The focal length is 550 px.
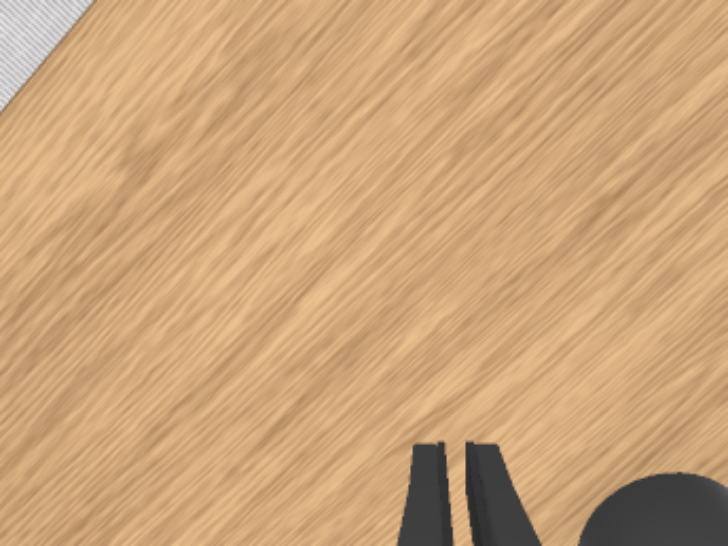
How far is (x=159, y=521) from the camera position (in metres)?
0.257

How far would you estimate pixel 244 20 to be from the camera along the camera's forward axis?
18.8 cm

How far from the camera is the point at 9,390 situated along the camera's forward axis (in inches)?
9.49

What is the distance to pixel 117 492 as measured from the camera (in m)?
0.254

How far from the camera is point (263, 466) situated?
245 millimetres

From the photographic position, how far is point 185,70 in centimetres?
19.5

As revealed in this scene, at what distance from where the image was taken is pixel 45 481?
0.833 ft
